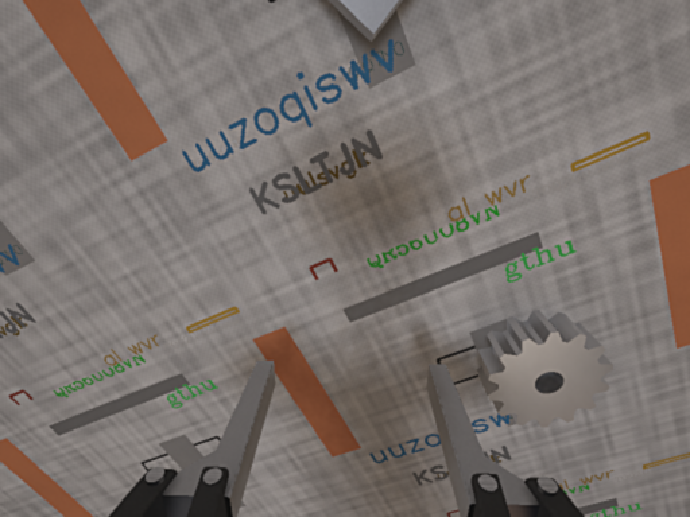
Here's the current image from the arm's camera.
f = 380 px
the camera and the surface at column 320, row 19 more than 2.3 inches apart? (yes/no)
Answer: Yes.
Hey, which is nearer the camera, the gear near column 535, row 357 or the surface at column 325, row 38?
Answer: surface at column 325, row 38
Please compute the straight-line distance between the gear near column 535, row 357 and the surface at column 386, row 41. Use inches. Leave out the unit.
Answer: 5.9
Quick one: depth of the surface at column 53, row 220? Use inches. Leave out the unit.
Answer: 6.8
how much deeper in the frame is the surface at column 64, row 247 than the surface at column 193, row 28
Use inches. Leave out the unit.
Answer: 1.5
Distance from camera to the surface at column 276, row 152: does it exceed 4 inches? (yes/no)
Answer: Yes.
Need depth of the surface at column 386, row 41 from the camera. Use inches. Leave out the unit.
Answer: 5.6
Length of the straight line joining the surface at column 320, row 19 and the surface at column 53, row 220? Use inches. Leave out the unit.
Answer: 5.8
